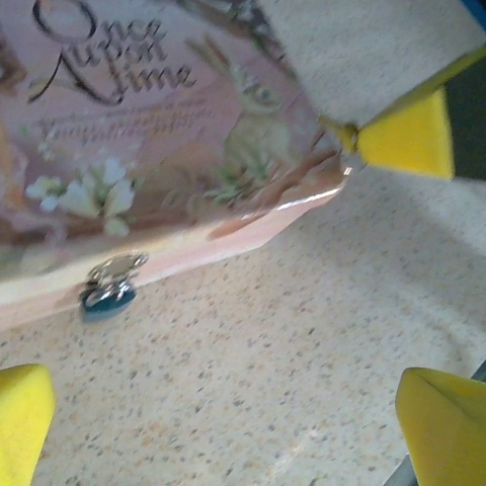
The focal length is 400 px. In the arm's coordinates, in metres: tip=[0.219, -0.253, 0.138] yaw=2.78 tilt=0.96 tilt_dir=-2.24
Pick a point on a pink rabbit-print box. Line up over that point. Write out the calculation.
Pink rabbit-print box: at (75, 132)
Going straight down, the gripper lands at: (129, 403)
Error right in the picture: about -0.046 m
Error up in the picture: about 0.093 m
Picture right, in the arm's axes = (cos(yaw), sin(yaw)) = (cos(2.78), sin(2.78)) = (-0.935, 0.354)
Picture up, in the arm's axes = (-sin(yaw), cos(yaw)) = (-0.354, -0.935)
Move = error right * picture right + error up * picture up = -0.046 * (-0.935, 0.354) + 0.093 * (-0.354, -0.935) = (0.010, -0.103) m
Goal = tip + move = (0.219, -0.253) + (0.010, -0.103) = (0.229, -0.356) m
Distance to move = sqrt(0.010^2 + (-0.103)^2) = 0.103 m
Already lined up (within 0.02 m)? 0.103 >= 0.02, so no
